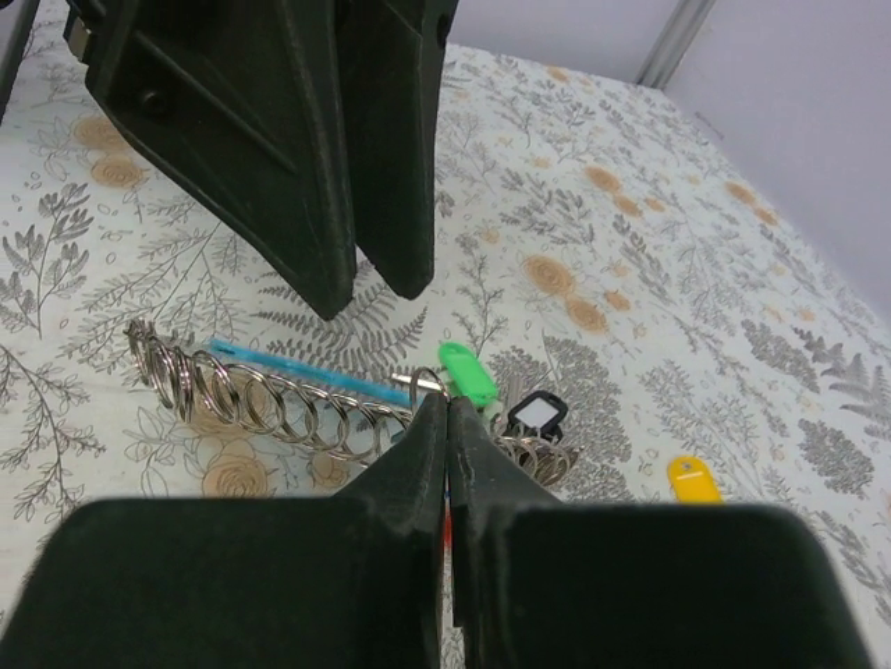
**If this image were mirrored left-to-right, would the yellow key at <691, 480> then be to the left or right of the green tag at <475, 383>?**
left

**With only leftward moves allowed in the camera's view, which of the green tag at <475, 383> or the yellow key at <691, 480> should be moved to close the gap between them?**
the yellow key

